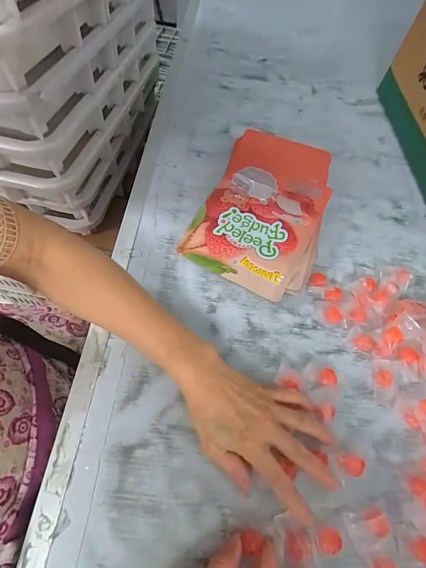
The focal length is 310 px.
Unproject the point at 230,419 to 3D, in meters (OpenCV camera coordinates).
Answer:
(0.017, 0.132, 0.300)

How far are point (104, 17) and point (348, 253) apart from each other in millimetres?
521

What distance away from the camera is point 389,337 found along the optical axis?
1.238ft

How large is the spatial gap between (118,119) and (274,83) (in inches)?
13.87

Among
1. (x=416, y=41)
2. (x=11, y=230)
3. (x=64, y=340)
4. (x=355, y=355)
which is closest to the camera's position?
(x=11, y=230)

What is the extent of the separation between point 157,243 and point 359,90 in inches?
23.64

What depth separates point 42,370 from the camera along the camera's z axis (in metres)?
0.371

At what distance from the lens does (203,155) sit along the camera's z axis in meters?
0.550

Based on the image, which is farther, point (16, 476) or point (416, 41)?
point (416, 41)

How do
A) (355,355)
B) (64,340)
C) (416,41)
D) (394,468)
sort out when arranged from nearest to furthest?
(394,468), (355,355), (64,340), (416,41)

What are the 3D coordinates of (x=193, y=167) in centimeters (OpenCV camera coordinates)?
(-3.3, -20.1, 53.2)

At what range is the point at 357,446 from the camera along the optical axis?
342 millimetres

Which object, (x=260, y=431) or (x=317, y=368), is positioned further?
(x=317, y=368)

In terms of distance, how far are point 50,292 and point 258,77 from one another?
0.658 m

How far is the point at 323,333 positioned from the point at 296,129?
431 mm

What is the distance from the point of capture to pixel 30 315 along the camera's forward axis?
44.0 centimetres

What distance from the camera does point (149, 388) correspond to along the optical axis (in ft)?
1.153

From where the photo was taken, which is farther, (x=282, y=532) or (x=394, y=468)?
(x=394, y=468)

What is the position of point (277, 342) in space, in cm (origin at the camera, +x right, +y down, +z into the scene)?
(8.2, 7.4, 39.3)

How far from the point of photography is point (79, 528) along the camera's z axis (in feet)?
0.947

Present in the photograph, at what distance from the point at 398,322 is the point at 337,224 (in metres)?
0.183

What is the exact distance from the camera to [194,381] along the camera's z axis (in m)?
0.307

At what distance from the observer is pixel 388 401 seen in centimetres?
36.3
